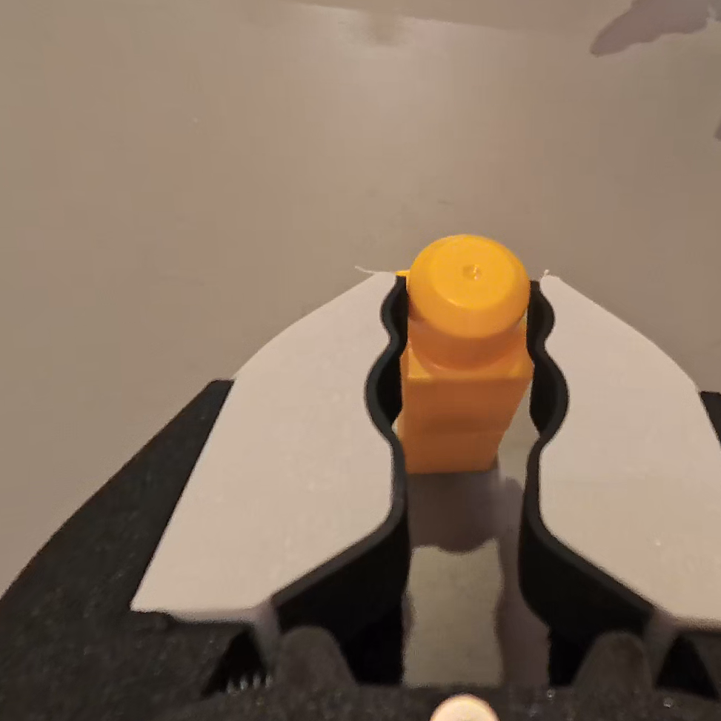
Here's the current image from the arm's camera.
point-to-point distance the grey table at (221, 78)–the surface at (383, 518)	28.0 centimetres
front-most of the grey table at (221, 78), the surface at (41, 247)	The surface at (41, 247)
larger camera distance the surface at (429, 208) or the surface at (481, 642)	The surface at (429, 208)
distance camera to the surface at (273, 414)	9.1 centimetres
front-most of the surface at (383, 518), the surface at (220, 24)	The surface at (383, 518)
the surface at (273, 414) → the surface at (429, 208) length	18.4 centimetres
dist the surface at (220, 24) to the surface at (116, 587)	31.6 centimetres
